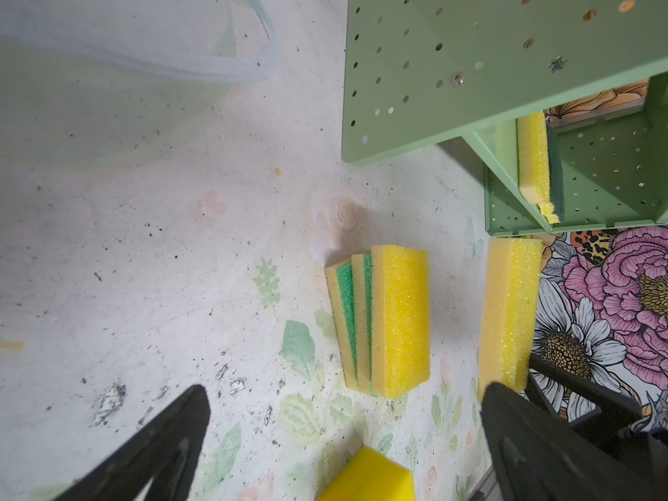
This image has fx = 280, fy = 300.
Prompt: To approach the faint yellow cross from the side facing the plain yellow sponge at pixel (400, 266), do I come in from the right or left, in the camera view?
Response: Right

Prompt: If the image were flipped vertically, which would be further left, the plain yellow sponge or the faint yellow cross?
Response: The faint yellow cross

